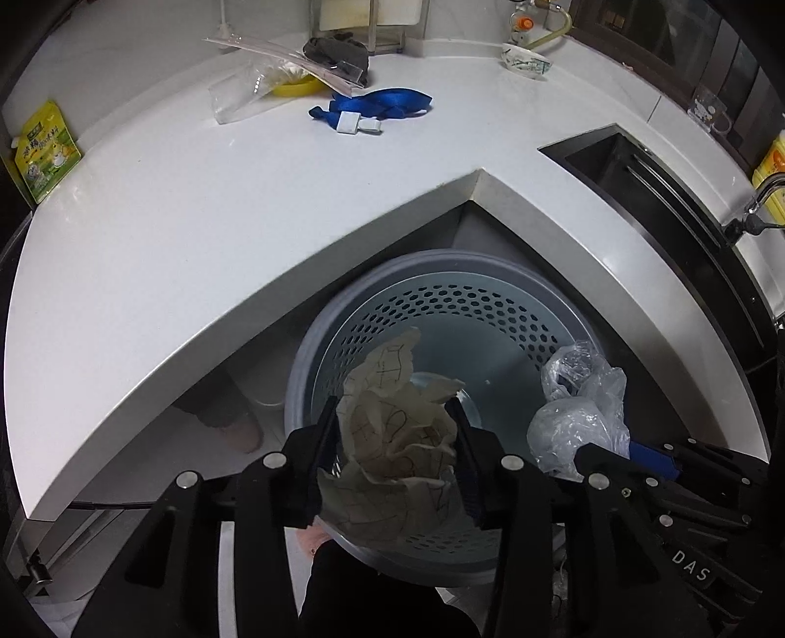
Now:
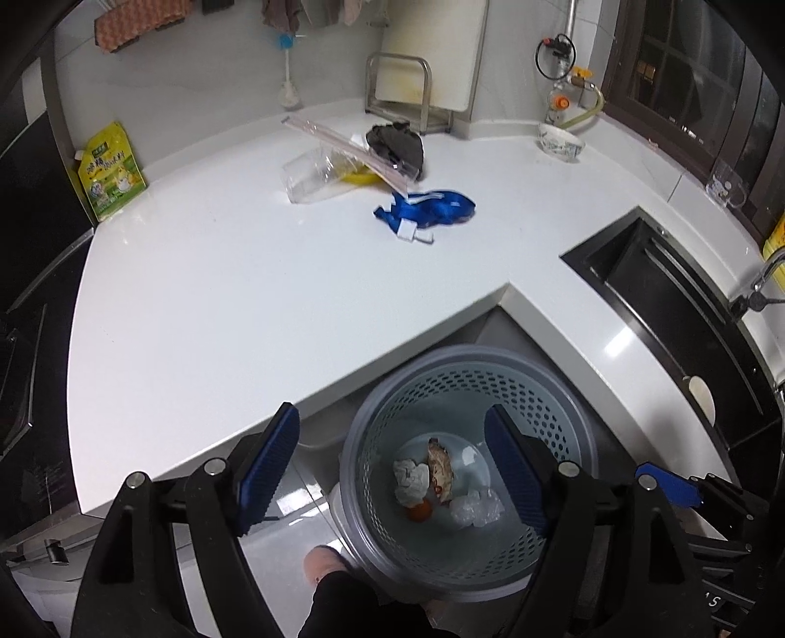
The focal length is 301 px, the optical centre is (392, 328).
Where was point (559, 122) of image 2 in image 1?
[523, 43]
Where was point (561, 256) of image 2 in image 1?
[539, 149]
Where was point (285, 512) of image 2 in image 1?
hidden
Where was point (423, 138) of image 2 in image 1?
[371, 55]
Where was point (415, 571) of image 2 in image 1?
[402, 550]
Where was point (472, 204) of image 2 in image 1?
[427, 97]
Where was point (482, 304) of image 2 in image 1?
[449, 194]
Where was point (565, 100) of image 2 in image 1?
[529, 20]
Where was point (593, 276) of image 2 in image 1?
[580, 174]
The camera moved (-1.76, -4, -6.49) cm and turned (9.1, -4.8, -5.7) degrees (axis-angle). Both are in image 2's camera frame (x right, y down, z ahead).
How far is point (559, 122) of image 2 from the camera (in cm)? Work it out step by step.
Match in image 1: (523, 43)
Lens distortion: too large to triangulate
Depth ≈ 54.4 cm
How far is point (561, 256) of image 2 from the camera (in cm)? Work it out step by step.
Match in image 1: (539, 149)
Lens distortion: too large to triangulate
Depth ≈ 32.1 cm
